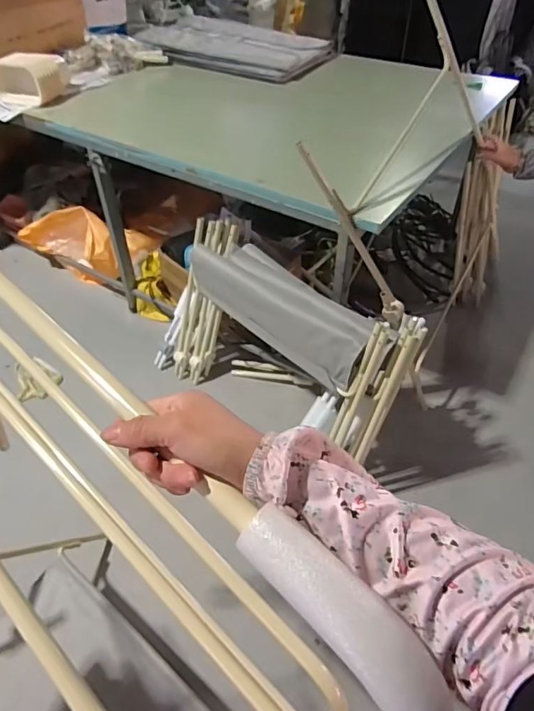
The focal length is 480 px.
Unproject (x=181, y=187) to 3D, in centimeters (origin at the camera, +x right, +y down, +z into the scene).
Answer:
(-42.5, -83.4, 238.5)

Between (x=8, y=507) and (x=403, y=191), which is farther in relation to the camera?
(x=8, y=507)

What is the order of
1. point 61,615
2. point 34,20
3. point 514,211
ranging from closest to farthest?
point 61,615 < point 34,20 < point 514,211

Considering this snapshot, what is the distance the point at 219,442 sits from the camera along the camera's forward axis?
30.2 cm

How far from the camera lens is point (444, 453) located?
160.2 centimetres

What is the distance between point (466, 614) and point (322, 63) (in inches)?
77.54

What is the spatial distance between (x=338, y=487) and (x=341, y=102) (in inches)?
70.74

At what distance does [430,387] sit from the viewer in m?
1.693

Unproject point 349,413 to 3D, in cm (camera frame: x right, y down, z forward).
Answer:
(21.0, 14.8, 124.2)

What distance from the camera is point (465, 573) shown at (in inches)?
10.87

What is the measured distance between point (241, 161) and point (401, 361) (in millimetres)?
1285

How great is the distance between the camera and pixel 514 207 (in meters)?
2.345

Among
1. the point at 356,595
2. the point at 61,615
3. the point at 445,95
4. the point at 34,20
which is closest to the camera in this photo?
the point at 356,595

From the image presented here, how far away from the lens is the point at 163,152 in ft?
6.696

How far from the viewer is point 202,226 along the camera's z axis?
1.467 meters

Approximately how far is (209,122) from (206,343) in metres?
0.981

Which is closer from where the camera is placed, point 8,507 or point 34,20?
point 8,507

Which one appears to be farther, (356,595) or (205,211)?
(205,211)

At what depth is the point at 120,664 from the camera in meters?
1.011

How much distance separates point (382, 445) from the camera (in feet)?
4.953

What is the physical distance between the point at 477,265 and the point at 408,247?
0.302 meters

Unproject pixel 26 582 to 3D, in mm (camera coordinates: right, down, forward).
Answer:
(-556, 524, 1117)

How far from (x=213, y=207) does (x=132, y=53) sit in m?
0.624
